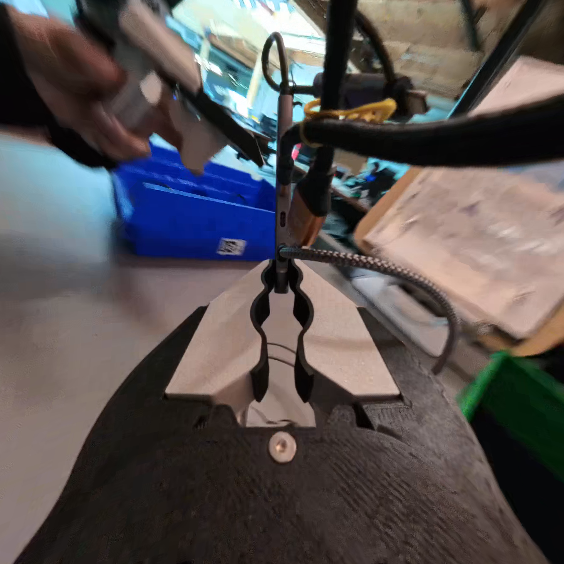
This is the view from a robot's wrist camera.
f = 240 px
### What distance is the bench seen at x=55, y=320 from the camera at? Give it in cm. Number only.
20.7

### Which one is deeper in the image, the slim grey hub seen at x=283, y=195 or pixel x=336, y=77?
slim grey hub seen at x=283, y=195

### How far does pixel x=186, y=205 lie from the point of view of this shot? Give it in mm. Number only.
294

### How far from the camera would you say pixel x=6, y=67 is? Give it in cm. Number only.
16.9

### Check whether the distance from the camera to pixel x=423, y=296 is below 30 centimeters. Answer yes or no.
No.

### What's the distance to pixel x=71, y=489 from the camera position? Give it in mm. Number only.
47

